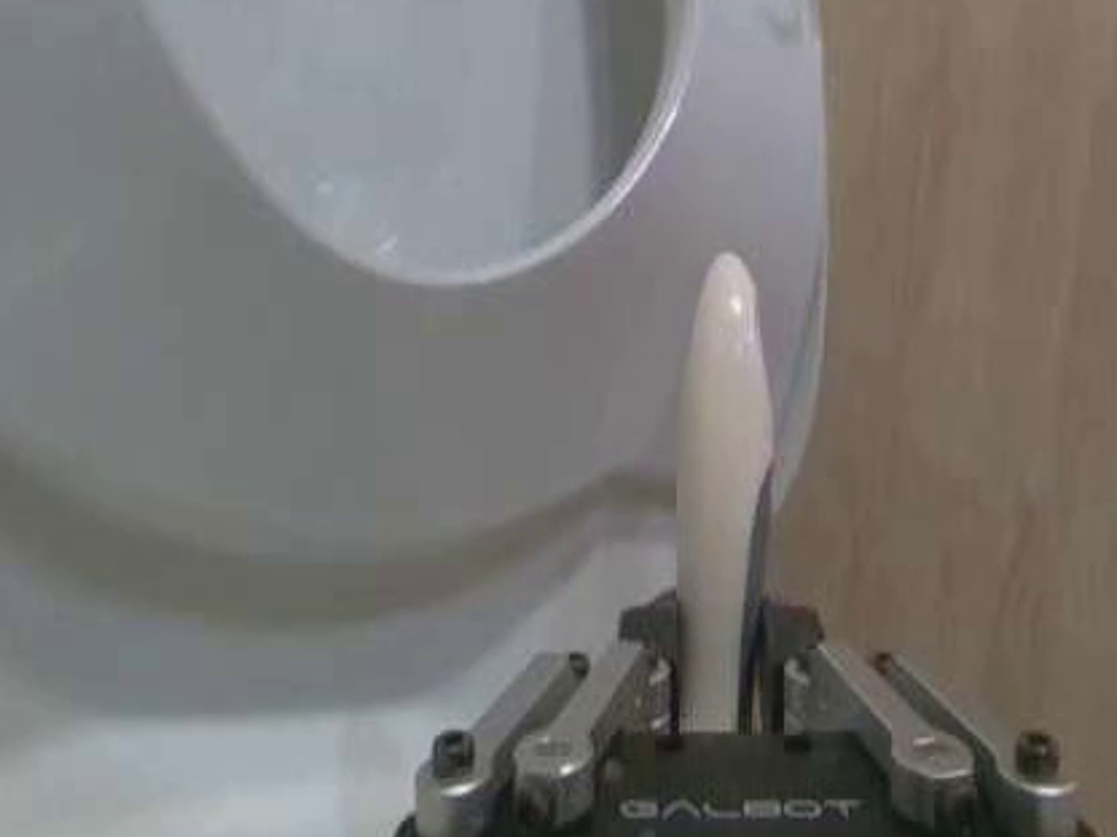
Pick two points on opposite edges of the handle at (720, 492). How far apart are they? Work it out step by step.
True span ~ 2.1 cm
Edges: (677, 492), (771, 492)
Span in pixels = 771 - 677 = 94 px
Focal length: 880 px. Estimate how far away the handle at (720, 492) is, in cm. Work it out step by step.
Depth = focal length * true span / span in pixels = 880 * 2.1 / 94 = 19.7 cm
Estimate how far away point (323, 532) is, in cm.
25.3
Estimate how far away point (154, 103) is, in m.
0.20
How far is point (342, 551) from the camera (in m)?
0.27
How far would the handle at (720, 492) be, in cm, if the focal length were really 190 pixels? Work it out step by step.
Depth = focal length * true span / span in pixels = 190 * 2.1 / 94 = 4.2 cm
